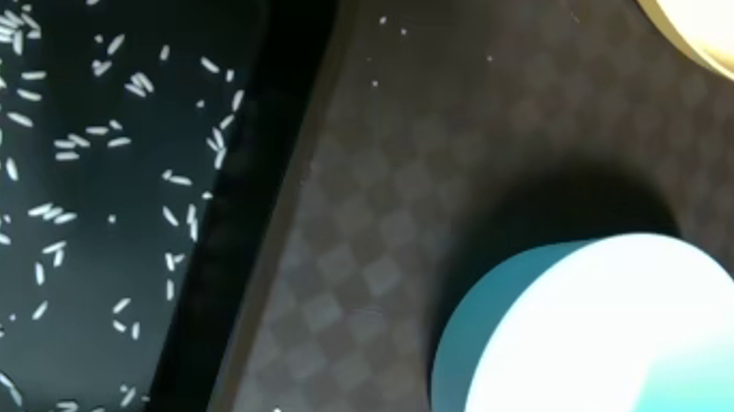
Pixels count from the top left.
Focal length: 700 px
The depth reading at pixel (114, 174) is 8.2 inches.
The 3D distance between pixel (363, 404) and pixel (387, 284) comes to 1.7 inches.
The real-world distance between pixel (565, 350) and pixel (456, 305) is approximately 2.0 inches.
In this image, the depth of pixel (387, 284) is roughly 9.8 inches.
